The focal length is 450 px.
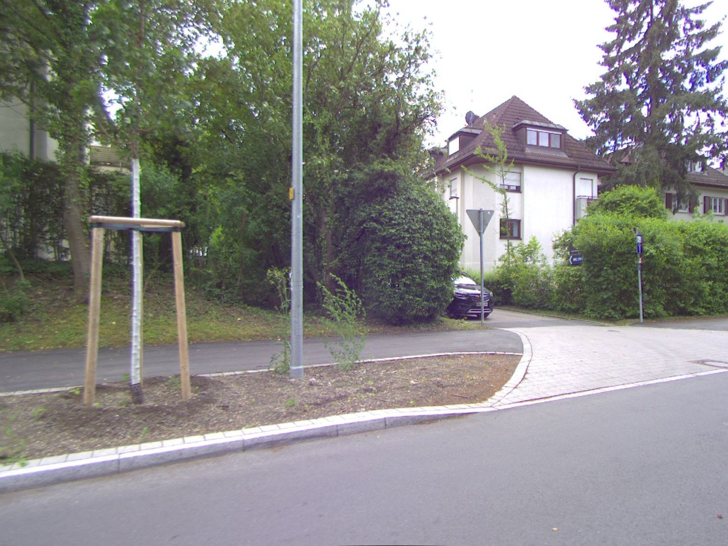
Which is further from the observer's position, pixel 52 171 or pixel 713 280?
pixel 713 280

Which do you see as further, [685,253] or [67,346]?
[685,253]

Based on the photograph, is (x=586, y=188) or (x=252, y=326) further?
(x=586, y=188)

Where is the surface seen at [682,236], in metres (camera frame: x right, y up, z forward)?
(12.14, 1.35, 16.29)

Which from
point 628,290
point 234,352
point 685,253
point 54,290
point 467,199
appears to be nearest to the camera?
point 234,352

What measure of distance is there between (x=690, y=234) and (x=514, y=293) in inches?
274

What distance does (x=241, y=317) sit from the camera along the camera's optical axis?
9.93 m

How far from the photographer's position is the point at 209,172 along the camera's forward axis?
536 inches

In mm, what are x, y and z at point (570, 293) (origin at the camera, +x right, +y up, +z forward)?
(7993, -763, 16761)

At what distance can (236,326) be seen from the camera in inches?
373

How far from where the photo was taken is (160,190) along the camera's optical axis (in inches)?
390

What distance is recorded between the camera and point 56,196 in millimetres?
11483

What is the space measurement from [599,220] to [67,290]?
1630 cm

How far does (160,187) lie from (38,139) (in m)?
7.56

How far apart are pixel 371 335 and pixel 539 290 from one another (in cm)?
1118

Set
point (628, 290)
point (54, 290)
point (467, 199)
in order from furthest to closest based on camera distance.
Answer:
point (467, 199) → point (628, 290) → point (54, 290)

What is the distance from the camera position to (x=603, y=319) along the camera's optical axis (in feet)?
48.7

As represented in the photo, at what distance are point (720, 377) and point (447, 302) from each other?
8400mm

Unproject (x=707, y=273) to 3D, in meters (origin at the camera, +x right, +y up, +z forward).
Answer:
(13.99, -0.03, 17.29)

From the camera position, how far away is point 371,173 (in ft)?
35.7

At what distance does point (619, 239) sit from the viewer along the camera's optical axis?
15.2 metres

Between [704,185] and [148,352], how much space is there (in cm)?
3981

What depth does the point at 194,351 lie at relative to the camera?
768 centimetres
